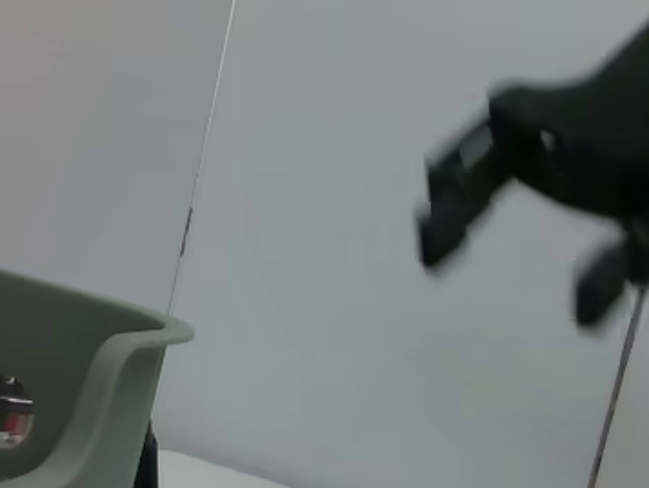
what is distance of the point at 220,170 to the camera
[mm]
915 mm.
how far is it the point at 377,272 to the point at 289,19
[mm]
214 mm.
What's the z-distance of the point at 377,272 from the camera, in mm?
874 mm.
How far is the point at 200,335 from the point at 220,170, in mm?
138 mm.
Tell me the distance from the viewpoint to the point at 289,19. [mm]
901 mm.
How far off is the point at 284,427 from whoever took this picture, in mm?
893 mm.
What's the distance to the point at 122,199 from the camera position, in mm?
836 mm.
Need depth of the point at 359,421 from the camera. [mm]
873 mm.
